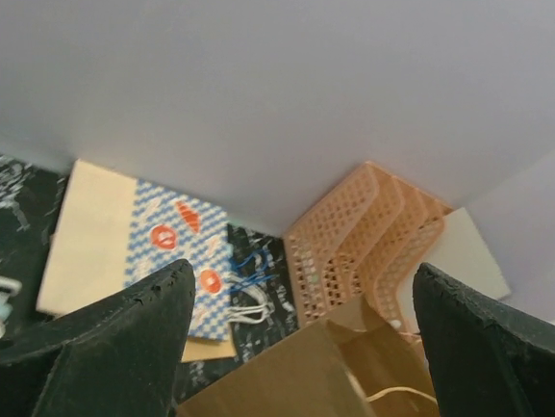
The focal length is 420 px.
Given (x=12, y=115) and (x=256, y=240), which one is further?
(x=256, y=240)

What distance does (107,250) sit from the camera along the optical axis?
645 millimetres

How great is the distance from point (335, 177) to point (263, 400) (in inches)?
19.57

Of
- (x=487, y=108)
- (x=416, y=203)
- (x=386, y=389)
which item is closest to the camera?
(x=386, y=389)

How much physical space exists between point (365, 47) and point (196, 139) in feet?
1.03

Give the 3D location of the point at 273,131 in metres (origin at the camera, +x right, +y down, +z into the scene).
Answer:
(-0.005, -0.135, 0.740)

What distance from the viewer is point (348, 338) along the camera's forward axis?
0.47 m

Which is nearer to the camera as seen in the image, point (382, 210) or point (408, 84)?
point (408, 84)

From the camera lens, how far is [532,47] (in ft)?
2.23

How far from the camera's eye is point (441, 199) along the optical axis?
98.2cm

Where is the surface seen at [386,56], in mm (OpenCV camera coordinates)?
(174, -242, 656)

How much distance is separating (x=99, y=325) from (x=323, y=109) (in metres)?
0.67

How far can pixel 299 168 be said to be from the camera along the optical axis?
0.82 meters

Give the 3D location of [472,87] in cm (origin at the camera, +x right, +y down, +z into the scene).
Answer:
(35.2, -21.8, 72.7)

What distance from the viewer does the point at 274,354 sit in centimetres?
47.0

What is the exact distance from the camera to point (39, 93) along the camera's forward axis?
24.31 inches

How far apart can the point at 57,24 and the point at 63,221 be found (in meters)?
0.27

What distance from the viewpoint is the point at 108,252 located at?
0.65 metres

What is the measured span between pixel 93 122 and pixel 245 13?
0.955 feet

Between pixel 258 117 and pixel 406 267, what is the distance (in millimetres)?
524

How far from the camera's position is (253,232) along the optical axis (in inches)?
36.28

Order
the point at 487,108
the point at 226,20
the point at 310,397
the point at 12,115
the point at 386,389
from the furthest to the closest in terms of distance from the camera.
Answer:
the point at 487,108 → the point at 12,115 → the point at 226,20 → the point at 386,389 → the point at 310,397

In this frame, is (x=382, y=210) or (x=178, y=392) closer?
(x=178, y=392)
